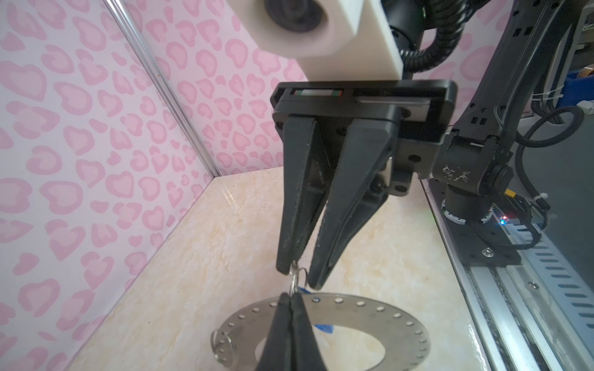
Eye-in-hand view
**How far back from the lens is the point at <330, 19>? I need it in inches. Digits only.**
2.6

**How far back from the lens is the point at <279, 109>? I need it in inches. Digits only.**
5.0

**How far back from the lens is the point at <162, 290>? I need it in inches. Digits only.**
19.3

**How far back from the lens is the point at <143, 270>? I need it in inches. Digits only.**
22.2

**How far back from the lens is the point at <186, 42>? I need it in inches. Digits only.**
24.8

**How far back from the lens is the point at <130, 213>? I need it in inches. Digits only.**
23.2

